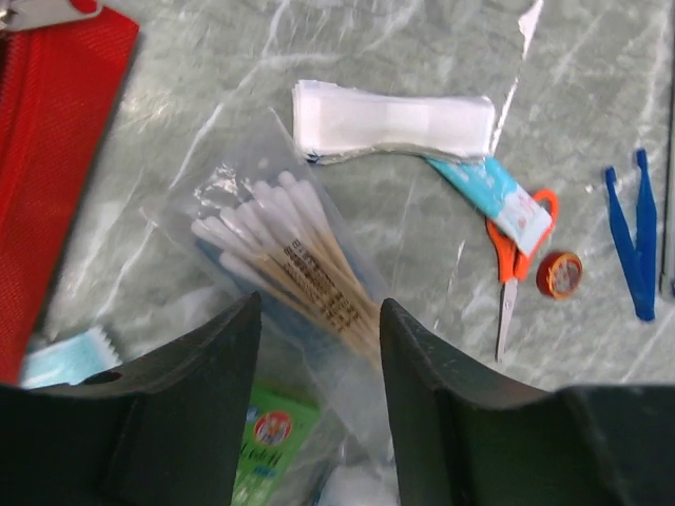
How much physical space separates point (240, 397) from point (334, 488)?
91mm

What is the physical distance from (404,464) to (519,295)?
0.152 m

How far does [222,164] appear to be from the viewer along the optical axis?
0.491ft

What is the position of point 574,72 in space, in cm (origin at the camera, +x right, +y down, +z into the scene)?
(11.5, -8.9, 19.7)

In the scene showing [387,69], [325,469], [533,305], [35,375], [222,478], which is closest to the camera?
[222,478]

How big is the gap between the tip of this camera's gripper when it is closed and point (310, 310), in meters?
0.025

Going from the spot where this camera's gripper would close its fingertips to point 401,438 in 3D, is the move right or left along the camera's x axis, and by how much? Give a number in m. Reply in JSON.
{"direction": "right", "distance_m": 0.021}

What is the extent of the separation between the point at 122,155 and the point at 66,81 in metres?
0.029

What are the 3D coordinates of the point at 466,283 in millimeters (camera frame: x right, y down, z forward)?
(64, 13, 202)

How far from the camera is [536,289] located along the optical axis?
0.723 ft

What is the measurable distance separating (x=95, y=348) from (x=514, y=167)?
0.192 m

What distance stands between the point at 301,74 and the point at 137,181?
7.0 centimetres

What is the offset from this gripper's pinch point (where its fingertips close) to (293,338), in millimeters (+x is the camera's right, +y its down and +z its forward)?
(-12, 18, 26)

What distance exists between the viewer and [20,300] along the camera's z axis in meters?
0.120

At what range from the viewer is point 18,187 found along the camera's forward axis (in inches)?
4.23

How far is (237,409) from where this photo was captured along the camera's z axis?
11.4 cm

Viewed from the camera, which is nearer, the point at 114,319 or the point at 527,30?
the point at 114,319

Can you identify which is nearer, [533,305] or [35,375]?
[35,375]

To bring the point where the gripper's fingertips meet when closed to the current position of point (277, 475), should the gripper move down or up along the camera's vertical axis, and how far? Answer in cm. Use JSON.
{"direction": "down", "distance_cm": 7.3}

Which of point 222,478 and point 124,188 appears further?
point 124,188

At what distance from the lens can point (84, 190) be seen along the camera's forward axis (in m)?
0.136

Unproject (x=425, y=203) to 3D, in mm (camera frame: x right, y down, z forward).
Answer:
(40, -23, 184)

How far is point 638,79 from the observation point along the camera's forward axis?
0.214 meters

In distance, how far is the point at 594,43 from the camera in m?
0.198

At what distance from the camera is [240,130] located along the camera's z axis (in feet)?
0.491

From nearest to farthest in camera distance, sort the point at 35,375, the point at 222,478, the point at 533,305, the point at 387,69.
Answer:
the point at 222,478 → the point at 35,375 → the point at 387,69 → the point at 533,305

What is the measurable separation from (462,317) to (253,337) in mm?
115
